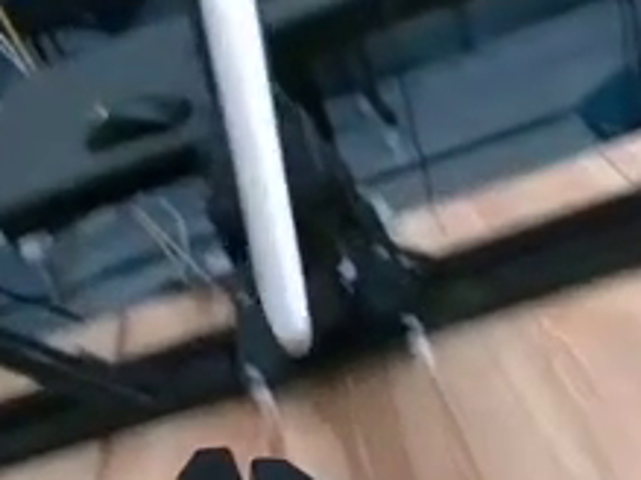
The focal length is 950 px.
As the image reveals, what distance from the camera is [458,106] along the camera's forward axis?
334.8 cm

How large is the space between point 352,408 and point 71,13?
9.234ft

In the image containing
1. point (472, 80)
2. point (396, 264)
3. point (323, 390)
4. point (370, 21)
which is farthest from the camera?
point (472, 80)

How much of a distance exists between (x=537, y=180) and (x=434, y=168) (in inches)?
85.83

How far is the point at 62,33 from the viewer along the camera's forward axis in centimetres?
317.0

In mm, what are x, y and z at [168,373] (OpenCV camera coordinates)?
(-107, 93, 653)

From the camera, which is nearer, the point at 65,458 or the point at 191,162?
the point at 65,458

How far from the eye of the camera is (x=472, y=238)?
0.730 m

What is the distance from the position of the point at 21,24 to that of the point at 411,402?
2.852 metres

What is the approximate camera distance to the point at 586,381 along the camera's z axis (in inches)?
21.79

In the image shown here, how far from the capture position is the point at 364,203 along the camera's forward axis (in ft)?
2.292

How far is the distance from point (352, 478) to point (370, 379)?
9.3cm

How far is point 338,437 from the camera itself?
1.873 feet

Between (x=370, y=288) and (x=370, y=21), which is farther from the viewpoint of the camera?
(x=370, y=21)

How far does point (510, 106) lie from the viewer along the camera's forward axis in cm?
320.3

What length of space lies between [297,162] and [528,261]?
0.590 ft

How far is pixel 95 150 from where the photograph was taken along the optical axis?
1.021 m

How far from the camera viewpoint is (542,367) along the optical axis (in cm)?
57.5

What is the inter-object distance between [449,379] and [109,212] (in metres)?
0.541

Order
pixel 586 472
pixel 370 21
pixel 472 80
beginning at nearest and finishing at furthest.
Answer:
pixel 586 472 < pixel 370 21 < pixel 472 80

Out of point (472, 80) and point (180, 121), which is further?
point (472, 80)

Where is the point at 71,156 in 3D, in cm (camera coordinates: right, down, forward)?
(-28.0, -9.4, 104.8)

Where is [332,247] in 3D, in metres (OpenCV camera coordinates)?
(0.006, 0.006, 0.654)
